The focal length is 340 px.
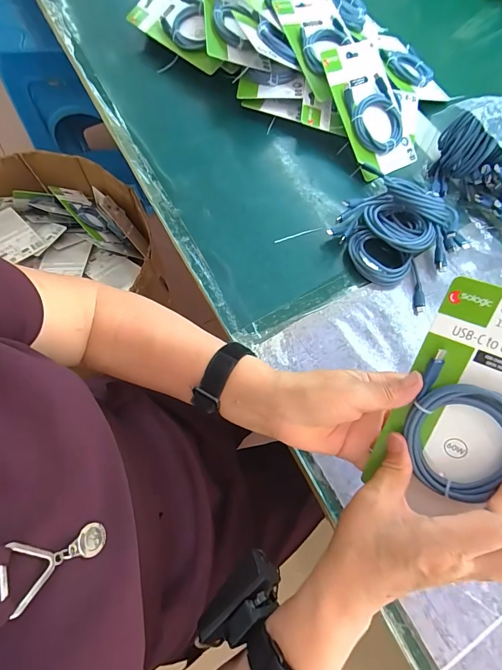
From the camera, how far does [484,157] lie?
0.44 metres

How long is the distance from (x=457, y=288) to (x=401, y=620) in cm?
29.4

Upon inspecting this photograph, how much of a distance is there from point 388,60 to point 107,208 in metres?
0.59

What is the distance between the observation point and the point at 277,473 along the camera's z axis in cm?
49.9

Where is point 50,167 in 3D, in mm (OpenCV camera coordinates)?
(-468, -390, 786)

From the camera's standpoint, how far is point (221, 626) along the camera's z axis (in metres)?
0.26

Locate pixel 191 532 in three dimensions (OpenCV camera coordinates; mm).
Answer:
(-65, 216, 368)

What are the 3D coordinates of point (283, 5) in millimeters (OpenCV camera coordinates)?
(48, -480, 491)

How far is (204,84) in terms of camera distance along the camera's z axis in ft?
1.75

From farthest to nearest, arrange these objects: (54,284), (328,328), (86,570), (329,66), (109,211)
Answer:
(109,211) > (329,66) > (328,328) > (54,284) > (86,570)

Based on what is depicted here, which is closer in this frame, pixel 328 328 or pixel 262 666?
pixel 262 666

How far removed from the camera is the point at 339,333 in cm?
39.5

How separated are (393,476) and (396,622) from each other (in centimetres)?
16.4

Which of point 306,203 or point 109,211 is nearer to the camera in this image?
point 306,203

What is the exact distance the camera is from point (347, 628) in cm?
22.8

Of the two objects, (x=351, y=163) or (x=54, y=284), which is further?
(x=351, y=163)

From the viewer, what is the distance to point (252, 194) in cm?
46.9

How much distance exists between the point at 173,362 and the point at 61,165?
0.73 meters

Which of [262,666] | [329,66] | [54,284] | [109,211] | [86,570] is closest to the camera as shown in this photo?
[86,570]

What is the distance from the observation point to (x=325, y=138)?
498 mm

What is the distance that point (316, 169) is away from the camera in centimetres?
49.1

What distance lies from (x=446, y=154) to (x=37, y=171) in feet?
2.80

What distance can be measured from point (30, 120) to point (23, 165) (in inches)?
13.04
